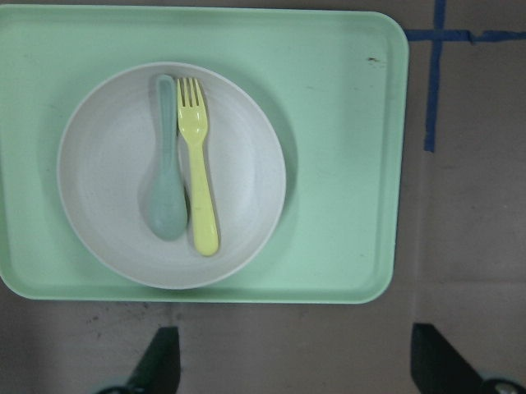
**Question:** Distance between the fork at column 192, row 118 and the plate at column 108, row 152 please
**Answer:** approx. 8.4 centimetres

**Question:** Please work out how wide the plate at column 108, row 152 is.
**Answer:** approx. 19.8 centimetres

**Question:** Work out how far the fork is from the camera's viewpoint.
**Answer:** approx. 33.9 centimetres

